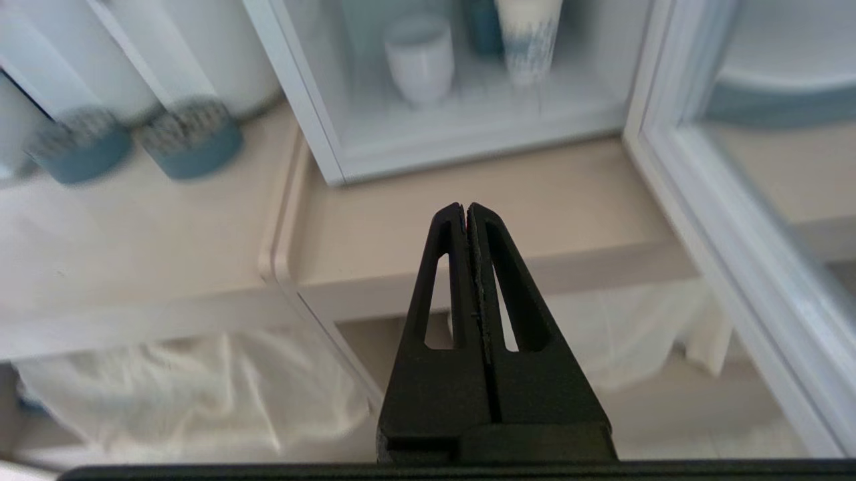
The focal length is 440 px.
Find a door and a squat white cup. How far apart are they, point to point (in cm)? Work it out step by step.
Door: at (729, 220), depth ≈ 33.2 cm
Squat white cup: at (420, 57), depth ≈ 46.4 cm
Gap across the image ≈ 29.9 cm
Depth gap = 46.4 - 33.2 = 13.2 cm
Distance = sqrt(gap across the image^2 + depth gap^2) = sqrt(29.9^2 + 13.2^2) = 32.7 cm
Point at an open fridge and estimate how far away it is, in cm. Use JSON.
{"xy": [314, 100], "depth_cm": 42.9}
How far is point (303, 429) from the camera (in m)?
0.849
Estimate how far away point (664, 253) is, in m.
0.437
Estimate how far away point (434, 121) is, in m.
0.492
